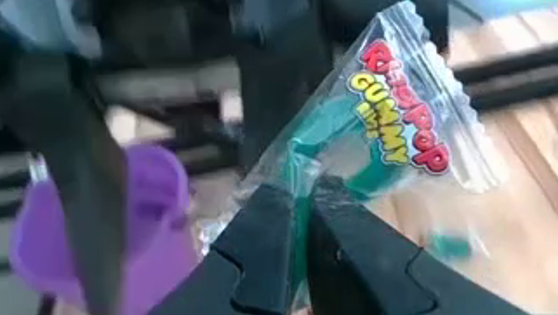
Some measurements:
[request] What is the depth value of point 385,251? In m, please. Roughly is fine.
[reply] Roughly 0.08 metres from the viewpoint.
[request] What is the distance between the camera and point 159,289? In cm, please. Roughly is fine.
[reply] Roughly 50 centimetres from the viewpoint.
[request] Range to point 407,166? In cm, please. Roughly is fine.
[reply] Looks like 11 centimetres.
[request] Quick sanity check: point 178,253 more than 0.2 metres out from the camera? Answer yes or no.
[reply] Yes.
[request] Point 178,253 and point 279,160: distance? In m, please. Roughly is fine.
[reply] About 0.41 metres.
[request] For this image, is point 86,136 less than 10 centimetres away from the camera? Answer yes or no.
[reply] No.
